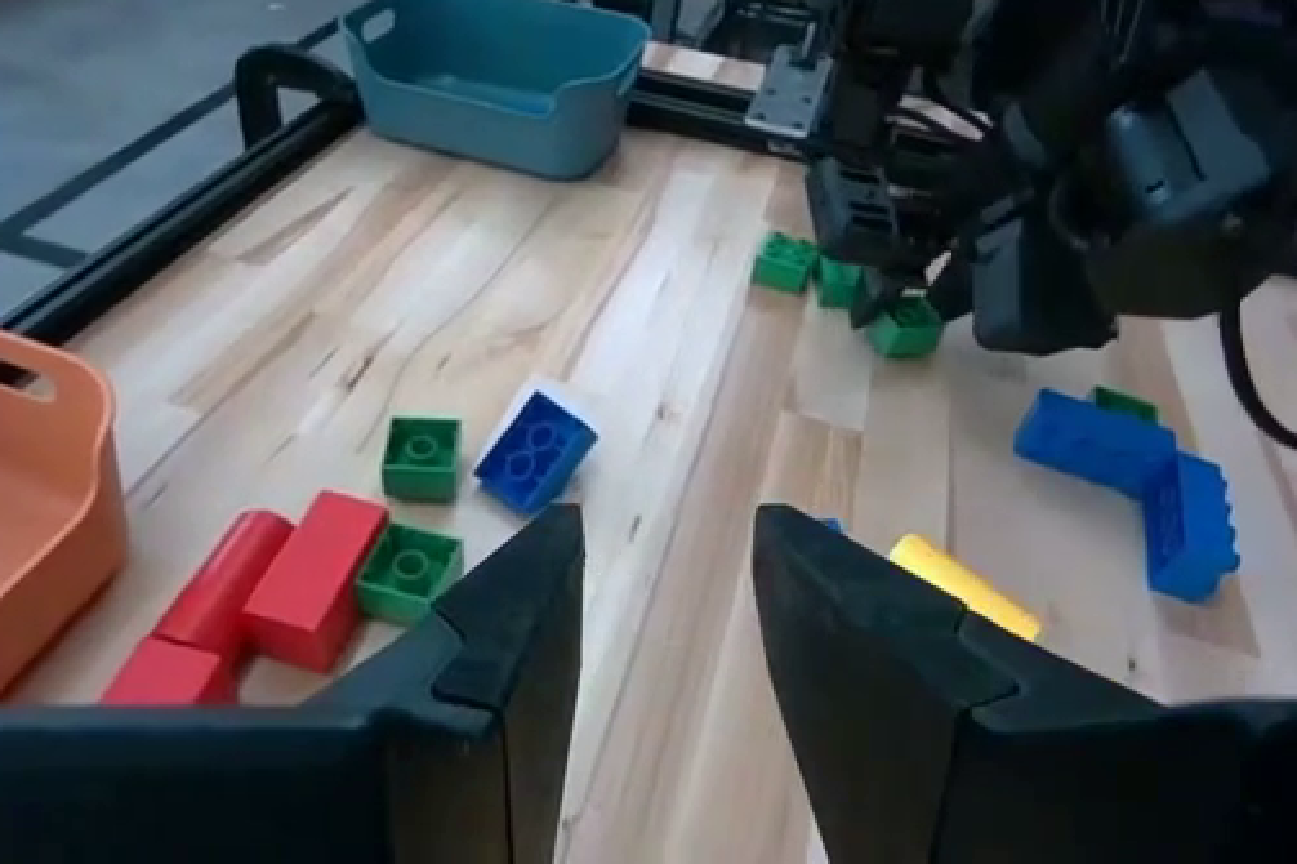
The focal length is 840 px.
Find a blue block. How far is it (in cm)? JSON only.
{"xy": [532, 462], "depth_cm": 37.4}
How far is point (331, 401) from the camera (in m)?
0.417
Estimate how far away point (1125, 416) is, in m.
0.425
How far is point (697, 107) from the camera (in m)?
0.689
